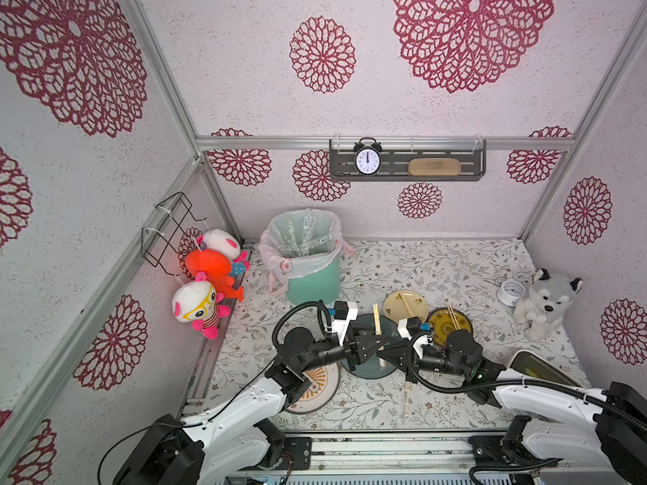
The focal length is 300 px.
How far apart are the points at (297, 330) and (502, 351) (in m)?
0.66
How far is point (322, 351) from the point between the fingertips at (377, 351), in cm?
13.5
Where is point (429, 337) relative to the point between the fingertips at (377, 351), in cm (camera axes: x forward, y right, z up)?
-6.3, 11.1, 4.8
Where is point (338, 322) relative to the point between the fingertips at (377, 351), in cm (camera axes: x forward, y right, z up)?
-7.8, -8.3, 8.1
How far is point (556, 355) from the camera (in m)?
0.92
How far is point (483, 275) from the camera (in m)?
1.13
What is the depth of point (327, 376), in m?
0.88
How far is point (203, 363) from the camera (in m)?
0.93
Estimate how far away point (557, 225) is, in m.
1.08
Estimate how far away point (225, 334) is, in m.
0.97
